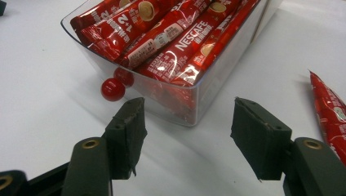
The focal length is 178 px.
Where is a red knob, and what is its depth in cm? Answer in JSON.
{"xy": [112, 89], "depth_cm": 12.4}
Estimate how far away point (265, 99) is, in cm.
16.5
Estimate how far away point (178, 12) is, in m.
0.15
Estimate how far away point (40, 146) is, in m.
0.14
